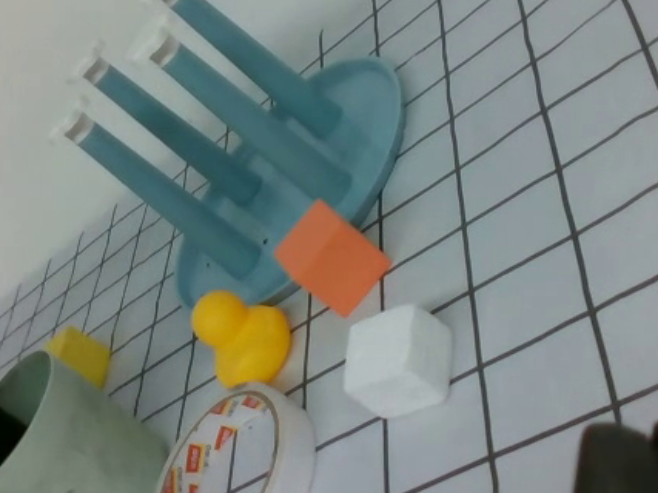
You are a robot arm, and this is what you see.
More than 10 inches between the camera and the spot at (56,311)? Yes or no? yes
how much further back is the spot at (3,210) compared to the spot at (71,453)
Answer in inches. 12.1 inches
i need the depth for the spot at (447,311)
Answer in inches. 14.7 inches
